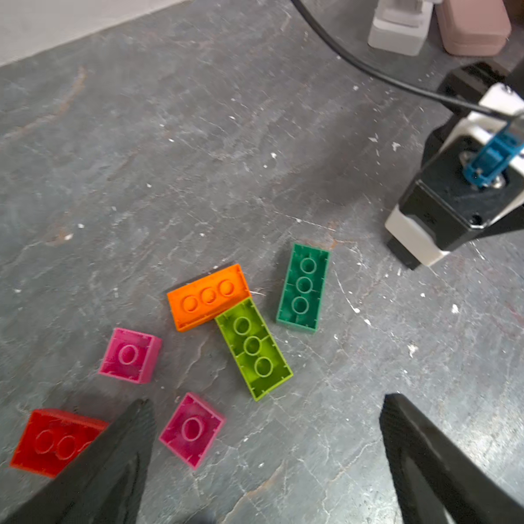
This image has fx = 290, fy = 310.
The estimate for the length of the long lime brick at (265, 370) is 6.5 cm.
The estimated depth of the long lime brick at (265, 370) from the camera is 21.5 cm.
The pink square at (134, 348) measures 3.7 cm across.
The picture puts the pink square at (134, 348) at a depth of 21.8 cm.
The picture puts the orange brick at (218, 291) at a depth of 24.8 cm.
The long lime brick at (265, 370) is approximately 3.2 cm in width.
